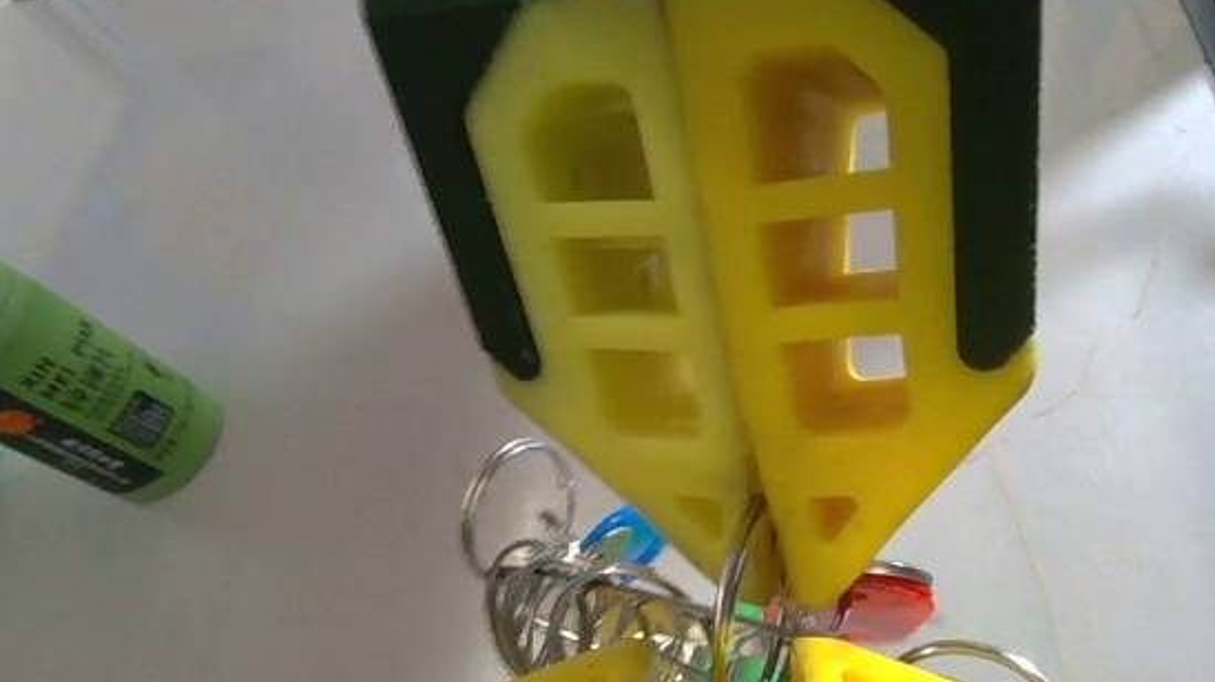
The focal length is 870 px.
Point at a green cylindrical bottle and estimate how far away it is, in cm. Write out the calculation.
Location: (91, 406)
Opposite edges: (44, 462), (120, 334)
Apparent size = sqrt((120 - 44)**2 + (462 - 334)**2) = 149 px
Physical size ~ 4.8 cm
Depth = focal length * physical size / apparent size = 870 * 4.8 / 149 = 28.0 cm
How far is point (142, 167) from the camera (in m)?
0.449
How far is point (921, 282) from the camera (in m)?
0.070
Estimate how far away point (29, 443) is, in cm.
28.3
